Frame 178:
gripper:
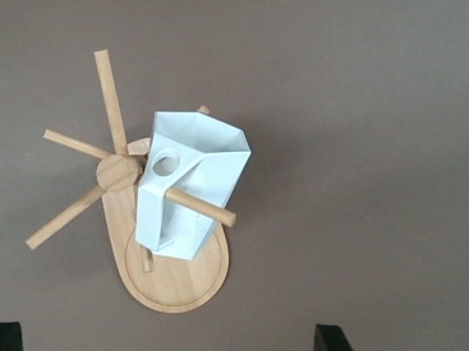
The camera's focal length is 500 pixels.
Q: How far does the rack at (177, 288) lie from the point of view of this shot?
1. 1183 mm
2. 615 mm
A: 2
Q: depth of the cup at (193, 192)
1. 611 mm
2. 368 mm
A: 2
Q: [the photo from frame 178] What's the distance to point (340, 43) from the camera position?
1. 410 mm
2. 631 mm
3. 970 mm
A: 2
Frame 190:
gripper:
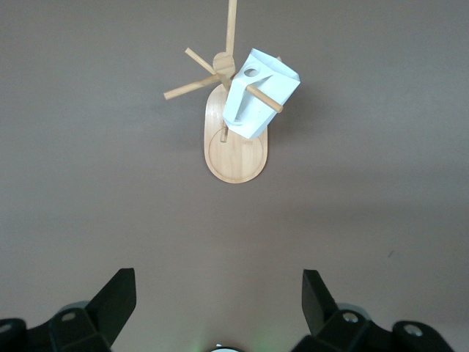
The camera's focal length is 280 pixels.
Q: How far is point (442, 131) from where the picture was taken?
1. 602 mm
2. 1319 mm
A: 1
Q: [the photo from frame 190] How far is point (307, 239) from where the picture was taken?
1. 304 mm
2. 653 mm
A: 2
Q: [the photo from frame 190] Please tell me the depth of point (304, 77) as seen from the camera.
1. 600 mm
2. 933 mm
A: 1
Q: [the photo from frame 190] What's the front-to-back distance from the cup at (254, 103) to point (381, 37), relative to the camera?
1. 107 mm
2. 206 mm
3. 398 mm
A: 2
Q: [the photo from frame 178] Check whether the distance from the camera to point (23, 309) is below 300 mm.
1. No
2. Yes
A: 1
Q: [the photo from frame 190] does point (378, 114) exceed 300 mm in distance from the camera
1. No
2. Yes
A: 2
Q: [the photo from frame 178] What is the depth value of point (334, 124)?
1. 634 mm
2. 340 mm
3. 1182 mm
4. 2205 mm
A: 1
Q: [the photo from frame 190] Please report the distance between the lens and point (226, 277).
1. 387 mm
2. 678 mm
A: 2
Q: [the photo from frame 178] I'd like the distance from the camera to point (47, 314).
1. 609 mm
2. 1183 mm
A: 1
